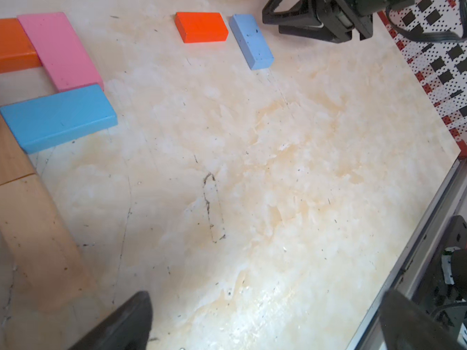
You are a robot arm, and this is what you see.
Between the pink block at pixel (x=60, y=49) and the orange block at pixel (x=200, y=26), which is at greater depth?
the orange block
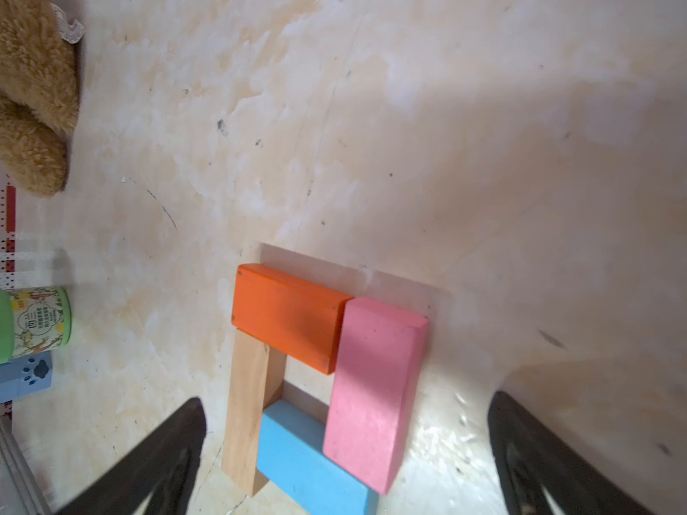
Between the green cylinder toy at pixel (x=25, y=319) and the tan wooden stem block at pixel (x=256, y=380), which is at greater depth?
the green cylinder toy
